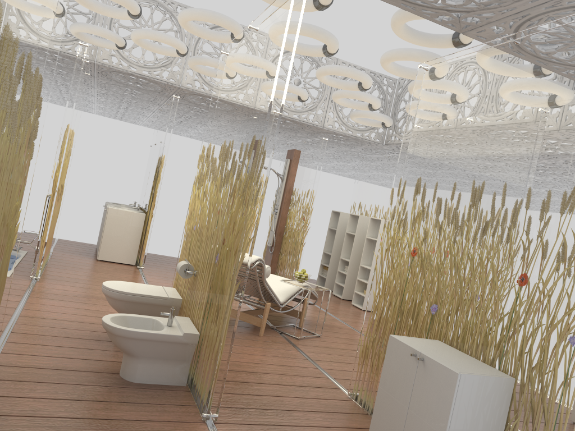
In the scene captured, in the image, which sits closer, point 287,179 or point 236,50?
point 236,50

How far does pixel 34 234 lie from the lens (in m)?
5.94

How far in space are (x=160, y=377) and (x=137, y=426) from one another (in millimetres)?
620

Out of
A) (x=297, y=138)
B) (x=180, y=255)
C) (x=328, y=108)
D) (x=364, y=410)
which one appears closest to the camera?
(x=364, y=410)

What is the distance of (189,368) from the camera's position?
3399 millimetres

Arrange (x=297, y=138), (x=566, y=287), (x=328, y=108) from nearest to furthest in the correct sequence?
1. (x=566, y=287)
2. (x=328, y=108)
3. (x=297, y=138)

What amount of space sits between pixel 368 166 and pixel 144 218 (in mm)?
4137

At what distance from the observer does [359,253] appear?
335 inches

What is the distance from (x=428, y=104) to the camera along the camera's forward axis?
141 inches

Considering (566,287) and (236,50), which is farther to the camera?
(236,50)

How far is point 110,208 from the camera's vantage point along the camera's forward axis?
7.28 metres

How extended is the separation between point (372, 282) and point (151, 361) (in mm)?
1692

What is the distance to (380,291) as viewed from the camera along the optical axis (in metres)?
3.68

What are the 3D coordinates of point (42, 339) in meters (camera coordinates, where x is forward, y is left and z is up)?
(3.68, 1.80, -0.91)

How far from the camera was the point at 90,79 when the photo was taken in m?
8.53

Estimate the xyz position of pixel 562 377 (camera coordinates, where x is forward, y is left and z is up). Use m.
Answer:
(2.24, -1.24, -0.73)

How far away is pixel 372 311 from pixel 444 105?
157 centimetres

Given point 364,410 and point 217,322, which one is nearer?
point 217,322

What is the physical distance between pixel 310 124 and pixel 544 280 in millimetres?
6341

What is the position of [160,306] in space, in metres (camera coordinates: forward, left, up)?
(3.96, 1.01, -0.73)

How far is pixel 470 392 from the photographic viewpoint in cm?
237

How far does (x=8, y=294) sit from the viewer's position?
2857mm

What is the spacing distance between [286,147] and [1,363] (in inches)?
285
